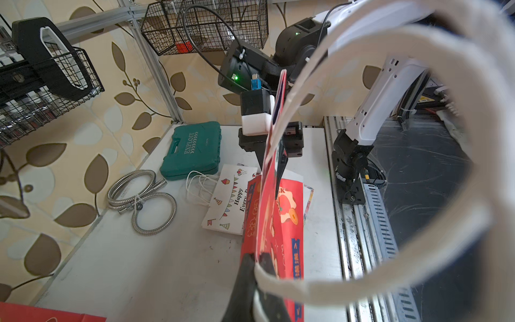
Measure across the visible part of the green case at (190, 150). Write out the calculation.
Real size ≈ 18.9 cm
Edge pixels: (166, 154), (219, 146)
Size in the image = √((219 − 166)² + (154 − 146)²) = 54 px
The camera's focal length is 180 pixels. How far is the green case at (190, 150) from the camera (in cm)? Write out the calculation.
Depth = focal length × real size ÷ size in the image = 180 × 18.9 ÷ 54 = 63.0 cm
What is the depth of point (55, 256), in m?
0.476
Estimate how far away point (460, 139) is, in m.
0.609
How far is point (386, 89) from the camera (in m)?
0.373
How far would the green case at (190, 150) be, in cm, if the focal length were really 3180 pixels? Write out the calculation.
Depth = focal length × real size ÷ size in the image = 3180 × 18.9 ÷ 54 = 1113.0 cm
